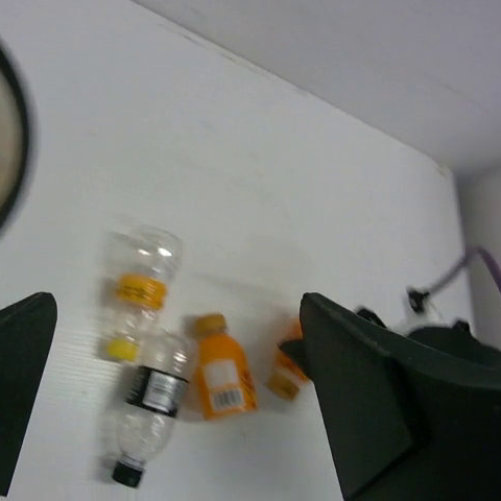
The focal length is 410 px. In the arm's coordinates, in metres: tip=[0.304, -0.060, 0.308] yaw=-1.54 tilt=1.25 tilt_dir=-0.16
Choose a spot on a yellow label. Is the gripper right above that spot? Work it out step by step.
Yellow label: at (138, 289)
Where the gripper would land: (35, 358)
Gap right in the image ≈ 0.088 m
Gap up in the image ≈ 0.071 m
Image right, in the arm's axes = (cos(yaw), sin(yaw)) = (cos(-1.54), sin(-1.54)) = (0.031, -1.000)
Image up, in the arm's axes = (-sin(yaw), cos(yaw)) = (1.000, 0.031)
Move = gap right × image right + gap up × image up = 0.088 × (0.031, -1.000) + 0.071 × (1.000, 0.031) = (0.074, -0.086) m
Target = tip + move = (0.304, -0.060) + (0.074, -0.086) = (0.378, -0.146) m
Length of the move = √(0.074² + (-0.086)²) = 0.113 m
Lined up (within 0.02 m)? 0.113 ≥ 0.02, so no
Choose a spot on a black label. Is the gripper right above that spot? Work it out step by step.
Black label: at (156, 391)
Where the gripper would land: (35, 358)
Gap right in the image ≈ 0.110 m
Gap up in the image ≈ -0.031 m
Image right, in the arm's axes = (cos(yaw), sin(yaw)) = (cos(-1.54), sin(-1.54)) = (0.031, -1.000)
Image up, in the arm's axes = (-sin(yaw), cos(yaw)) = (1.000, 0.031)
Move = gap right × image right + gap up × image up = 0.110 × (0.031, -1.000) + (-0.031) × (1.000, 0.031) = (-0.028, -0.111) m
Target = tip + move = (0.304, -0.060) + (-0.028, -0.111) = (0.276, -0.171) m
Length of the move = √((-0.028)² + (-0.111)²) = 0.114 m
Lined up (within 0.02 m)? 0.114 ≥ 0.02, so no
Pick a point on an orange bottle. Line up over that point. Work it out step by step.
Orange bottle: at (225, 388)
Where the gripper would land: (35, 358)
Gap right in the image ≈ 0.184 m
Gap up in the image ≈ -0.029 m
Image right, in the arm's axes = (cos(yaw), sin(yaw)) = (cos(-1.54), sin(-1.54)) = (0.031, -1.000)
Image up, in the arm's axes = (-sin(yaw), cos(yaw)) = (1.000, 0.031)
Move = gap right × image right + gap up × image up = 0.184 × (0.031, -1.000) + (-0.029) × (1.000, 0.031) = (-0.023, -0.185) m
Target = tip + move = (0.304, -0.060) + (-0.023, -0.185) = (0.281, -0.245) m
Length of the move = √((-0.023)² + (-0.185)²) = 0.186 m
Lined up before moving (within 0.02 m)? 0.186 ≥ 0.02, so no
